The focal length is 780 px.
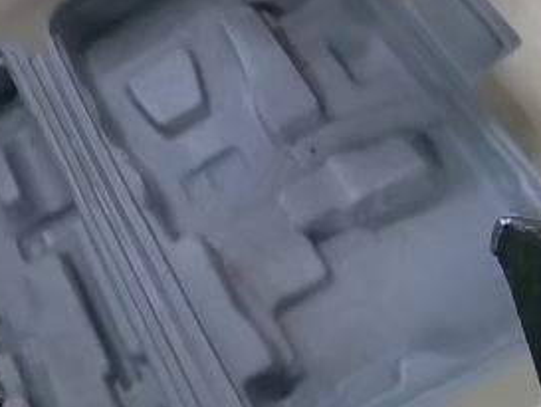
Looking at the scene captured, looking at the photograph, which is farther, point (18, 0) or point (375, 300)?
point (18, 0)

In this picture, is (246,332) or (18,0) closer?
(246,332)

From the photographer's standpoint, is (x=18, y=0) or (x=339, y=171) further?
(x=18, y=0)

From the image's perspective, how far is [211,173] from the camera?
281mm

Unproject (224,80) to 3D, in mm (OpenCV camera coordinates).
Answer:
(-18, -47, 294)

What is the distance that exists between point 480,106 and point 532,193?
0.033 metres

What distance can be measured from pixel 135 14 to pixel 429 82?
0.394 ft

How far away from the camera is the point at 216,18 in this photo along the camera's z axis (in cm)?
30.4

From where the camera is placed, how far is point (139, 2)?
31.4 centimetres

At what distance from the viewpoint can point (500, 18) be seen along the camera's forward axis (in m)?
0.264

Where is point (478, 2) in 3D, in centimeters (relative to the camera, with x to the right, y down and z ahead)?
(6.8, -6.7, 26.7)

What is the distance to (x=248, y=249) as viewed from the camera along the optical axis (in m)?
0.269

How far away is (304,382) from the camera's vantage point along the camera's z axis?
0.822 feet

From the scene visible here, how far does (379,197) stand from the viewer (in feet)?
0.874

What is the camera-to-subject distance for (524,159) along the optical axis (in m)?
0.255

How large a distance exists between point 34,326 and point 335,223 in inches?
4.38

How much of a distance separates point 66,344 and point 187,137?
8.7 centimetres

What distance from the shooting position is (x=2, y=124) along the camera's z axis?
302mm

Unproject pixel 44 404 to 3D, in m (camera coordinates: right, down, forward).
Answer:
(-0.077, 0.068, 0.257)

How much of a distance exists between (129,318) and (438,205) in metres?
0.110

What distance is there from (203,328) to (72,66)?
11.9cm
